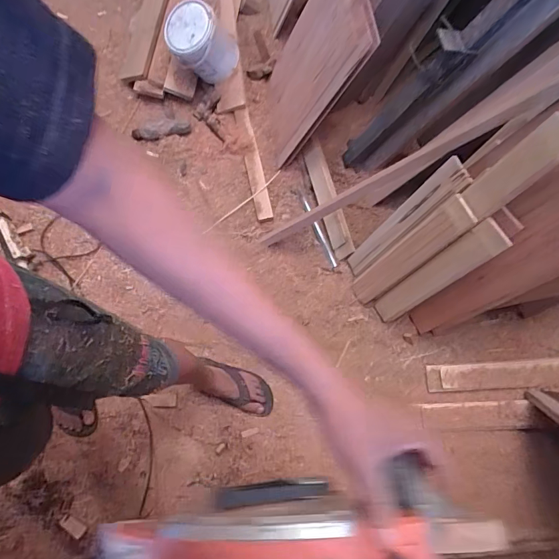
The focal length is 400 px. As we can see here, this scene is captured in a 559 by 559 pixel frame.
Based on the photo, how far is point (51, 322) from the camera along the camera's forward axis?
495mm

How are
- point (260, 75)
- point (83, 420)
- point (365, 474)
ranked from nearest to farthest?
point (365, 474) → point (83, 420) → point (260, 75)

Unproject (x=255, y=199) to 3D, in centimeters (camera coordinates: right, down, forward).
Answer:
(-8.6, -28.3, 143.1)

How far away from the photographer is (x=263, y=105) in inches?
61.58

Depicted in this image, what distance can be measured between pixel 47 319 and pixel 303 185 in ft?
3.721

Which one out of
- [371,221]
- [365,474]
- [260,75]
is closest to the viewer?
[365,474]

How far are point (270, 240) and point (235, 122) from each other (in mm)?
557

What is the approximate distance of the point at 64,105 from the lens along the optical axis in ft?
0.740

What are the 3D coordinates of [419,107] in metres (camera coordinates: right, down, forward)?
(0.420, -0.517, 1.214)

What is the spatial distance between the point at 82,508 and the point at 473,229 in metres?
1.335

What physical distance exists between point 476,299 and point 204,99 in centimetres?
124.7

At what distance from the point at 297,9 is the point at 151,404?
1730mm

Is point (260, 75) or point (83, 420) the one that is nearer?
point (83, 420)

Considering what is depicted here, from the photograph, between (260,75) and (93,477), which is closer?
(93,477)

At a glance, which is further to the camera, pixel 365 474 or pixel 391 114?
pixel 391 114

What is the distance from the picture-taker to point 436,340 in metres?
1.304

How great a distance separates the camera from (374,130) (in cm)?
137.7

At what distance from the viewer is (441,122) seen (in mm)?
1222

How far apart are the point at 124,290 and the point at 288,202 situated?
2.095 feet

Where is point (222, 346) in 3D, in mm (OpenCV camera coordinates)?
(-187, 217, 1321)

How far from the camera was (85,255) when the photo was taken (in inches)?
54.30

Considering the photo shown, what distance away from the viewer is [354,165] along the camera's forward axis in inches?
58.46

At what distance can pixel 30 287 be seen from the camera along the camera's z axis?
49.1 cm
